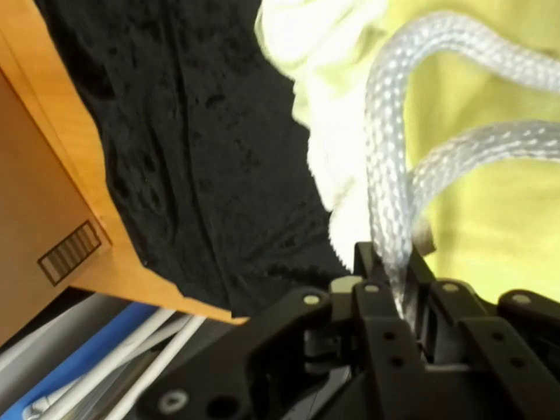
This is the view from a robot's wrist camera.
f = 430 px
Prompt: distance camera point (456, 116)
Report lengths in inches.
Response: About 8.3 in from the camera.

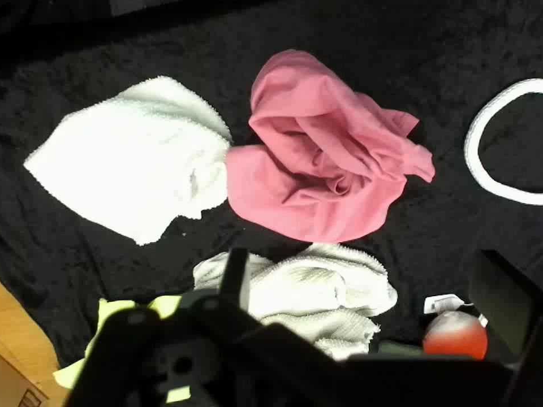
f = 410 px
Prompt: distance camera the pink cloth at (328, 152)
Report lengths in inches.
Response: About 15.5 in from the camera.

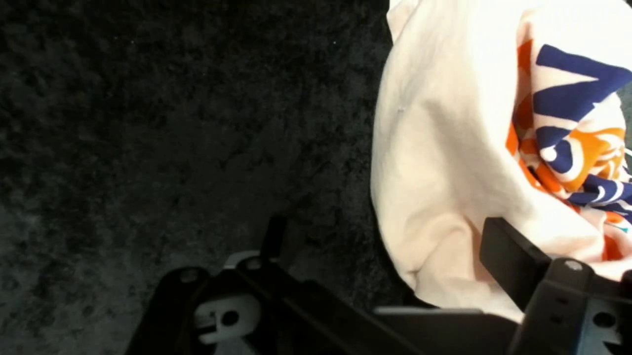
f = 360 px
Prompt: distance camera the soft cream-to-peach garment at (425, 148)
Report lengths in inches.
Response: About 6.5 in from the camera.

